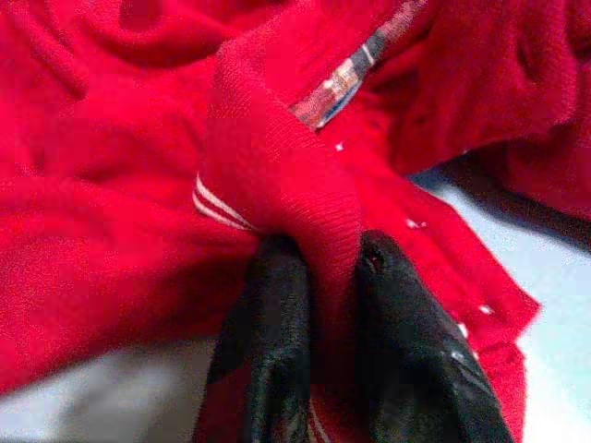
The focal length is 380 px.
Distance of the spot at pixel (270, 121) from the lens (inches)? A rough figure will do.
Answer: 3in
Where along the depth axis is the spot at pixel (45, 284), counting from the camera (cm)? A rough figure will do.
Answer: 9cm
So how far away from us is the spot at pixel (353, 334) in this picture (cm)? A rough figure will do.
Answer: 7cm
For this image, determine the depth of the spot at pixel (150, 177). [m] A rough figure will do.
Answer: 0.11m
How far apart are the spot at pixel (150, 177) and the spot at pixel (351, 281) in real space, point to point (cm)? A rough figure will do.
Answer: 7cm
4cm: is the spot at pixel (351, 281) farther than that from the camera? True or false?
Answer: true
